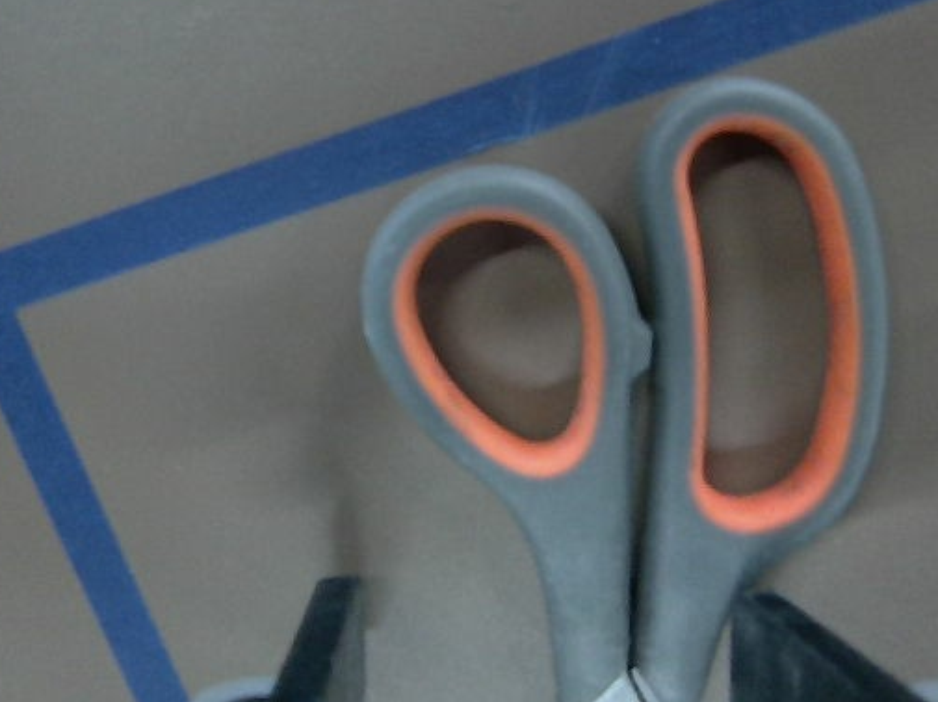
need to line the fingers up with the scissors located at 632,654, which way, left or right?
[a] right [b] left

a

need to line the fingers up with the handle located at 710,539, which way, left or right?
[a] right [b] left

a

